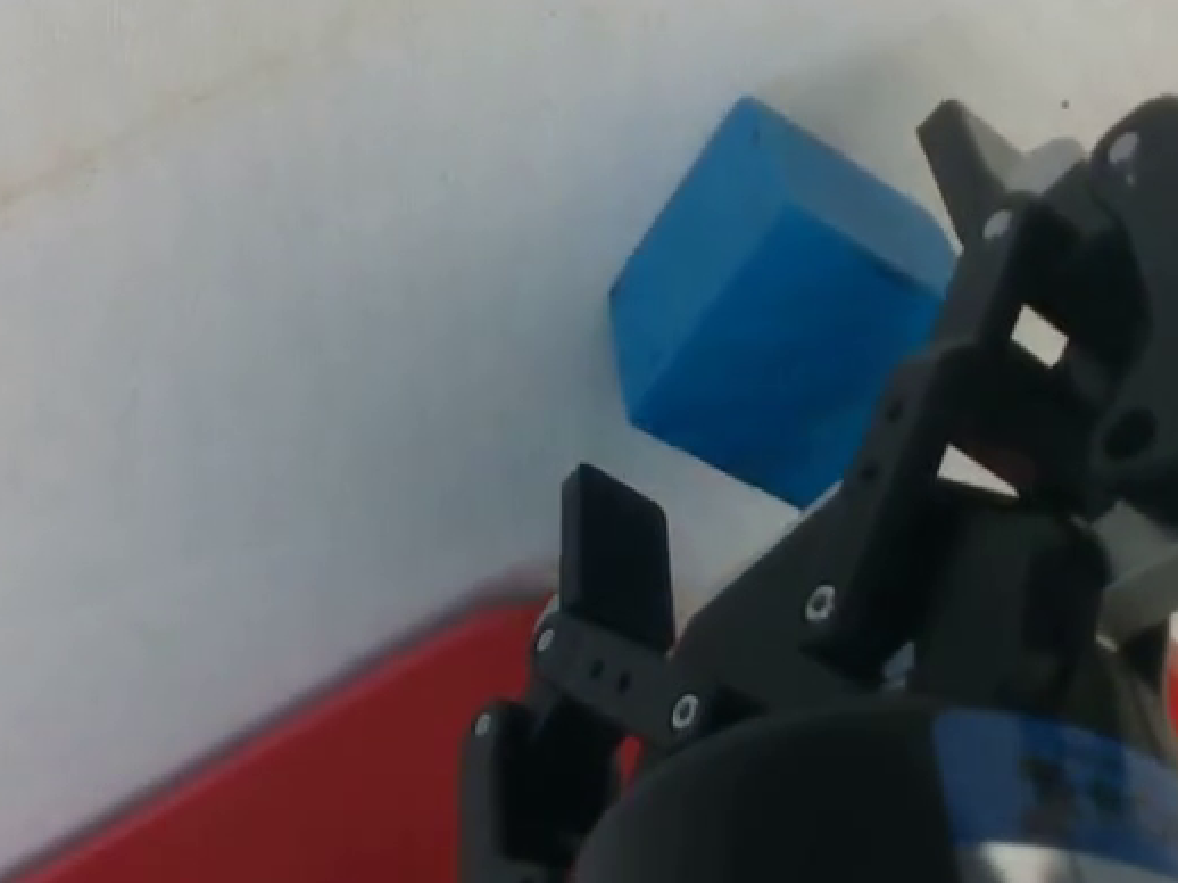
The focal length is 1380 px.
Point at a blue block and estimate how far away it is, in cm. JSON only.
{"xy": [785, 278], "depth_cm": 22.4}
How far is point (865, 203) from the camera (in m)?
0.244
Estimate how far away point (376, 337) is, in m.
0.283
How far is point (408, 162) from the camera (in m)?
0.262
